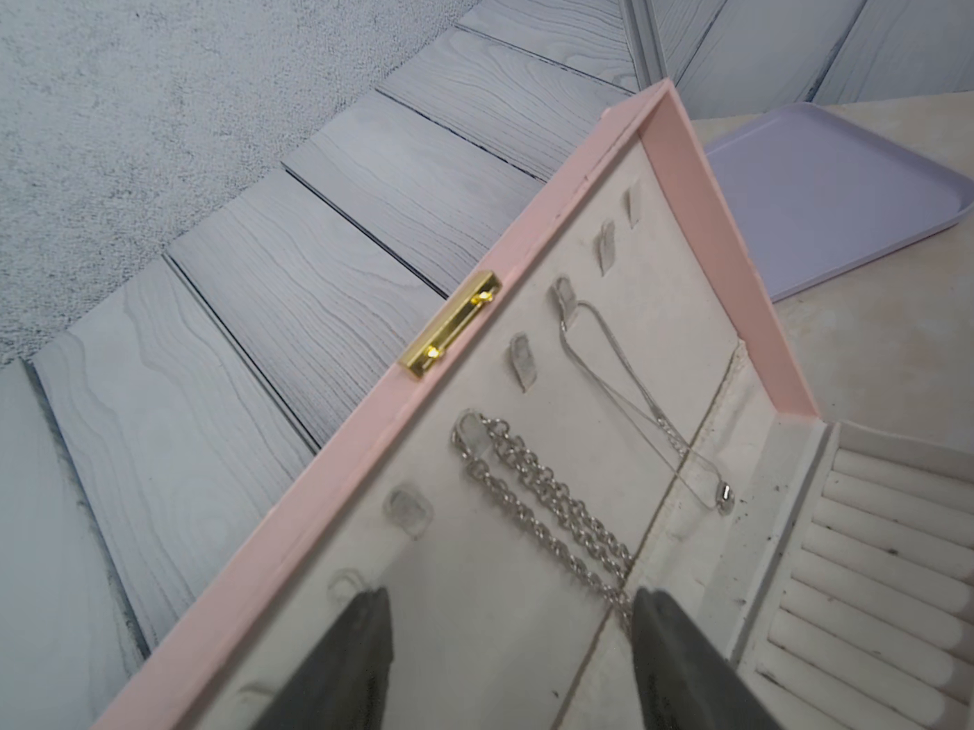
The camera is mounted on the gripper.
(1) Work out whether, in its camera frame, the gripper shifts up or down to point straight at the gold clasp seen at <474, 294>.
Solution: up
(2) The gold clasp seen at <474, 294>, left or right of the fingertips, and how much, in meters?
Solution: 0.006m to the left
(3) how far do I still have to push forward to be even with the gold clasp seen at <474, 294>
Measure in meters.
Solution: 0.053m
